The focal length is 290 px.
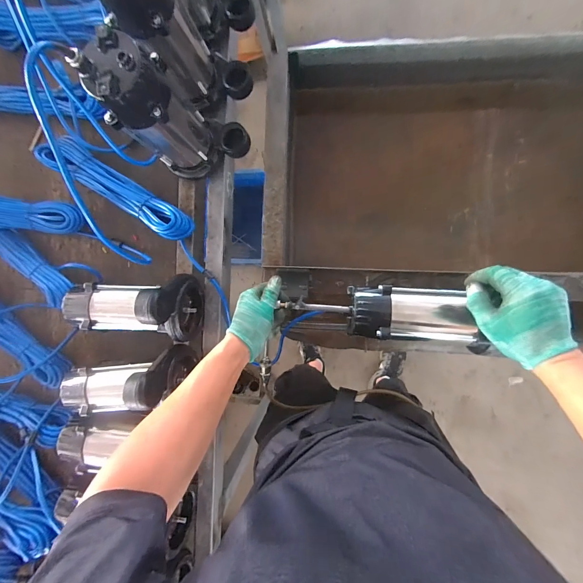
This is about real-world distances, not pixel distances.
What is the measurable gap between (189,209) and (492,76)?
2.367 feet

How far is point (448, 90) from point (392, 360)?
946mm

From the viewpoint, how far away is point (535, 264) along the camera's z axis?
2.159 feet

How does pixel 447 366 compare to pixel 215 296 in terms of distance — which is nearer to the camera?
pixel 215 296

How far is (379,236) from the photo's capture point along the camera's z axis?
0.780 metres

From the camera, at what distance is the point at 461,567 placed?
20.8 cm

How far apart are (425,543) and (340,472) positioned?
94mm

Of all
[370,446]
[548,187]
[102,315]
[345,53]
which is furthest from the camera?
[548,187]

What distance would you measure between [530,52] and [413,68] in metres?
0.219

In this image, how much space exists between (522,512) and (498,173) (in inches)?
52.14

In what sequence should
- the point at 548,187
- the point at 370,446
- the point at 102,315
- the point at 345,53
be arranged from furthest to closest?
1. the point at 548,187
2. the point at 345,53
3. the point at 102,315
4. the point at 370,446

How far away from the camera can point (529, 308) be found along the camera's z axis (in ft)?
1.099

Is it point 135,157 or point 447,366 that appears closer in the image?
point 135,157

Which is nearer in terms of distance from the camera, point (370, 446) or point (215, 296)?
point (370, 446)

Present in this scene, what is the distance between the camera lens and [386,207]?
0.770 m

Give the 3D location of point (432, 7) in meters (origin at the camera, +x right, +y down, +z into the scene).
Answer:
(0.636, -1.284, 1.296)

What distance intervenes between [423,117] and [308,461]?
776 mm

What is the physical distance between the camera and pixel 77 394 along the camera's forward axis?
1.743 ft

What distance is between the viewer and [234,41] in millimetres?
587

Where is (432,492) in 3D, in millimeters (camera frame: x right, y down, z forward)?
(140, 199, 284)

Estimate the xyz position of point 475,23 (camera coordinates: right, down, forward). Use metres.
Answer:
(0.812, -1.186, 1.266)

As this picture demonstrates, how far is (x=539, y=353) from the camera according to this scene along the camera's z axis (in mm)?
334

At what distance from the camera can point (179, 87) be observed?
1.585 feet
